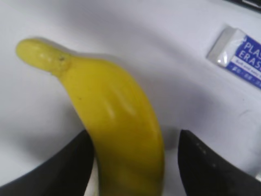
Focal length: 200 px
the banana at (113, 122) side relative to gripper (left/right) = left
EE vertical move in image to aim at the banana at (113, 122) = up
